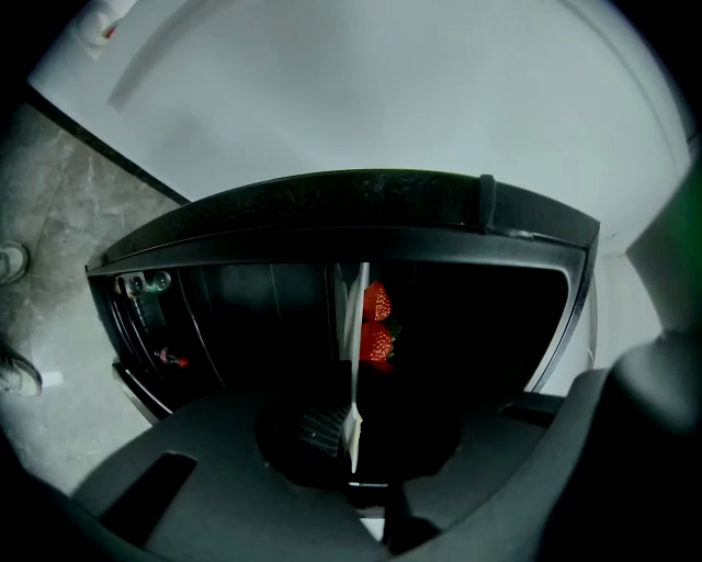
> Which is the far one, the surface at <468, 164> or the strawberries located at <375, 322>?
surface at <468, 164>
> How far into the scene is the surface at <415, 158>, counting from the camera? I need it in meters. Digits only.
0.403
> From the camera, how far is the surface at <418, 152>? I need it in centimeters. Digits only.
37.9
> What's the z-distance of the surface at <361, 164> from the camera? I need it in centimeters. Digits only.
44.8
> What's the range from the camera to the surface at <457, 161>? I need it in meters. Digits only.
0.380
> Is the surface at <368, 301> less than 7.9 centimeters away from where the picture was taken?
no
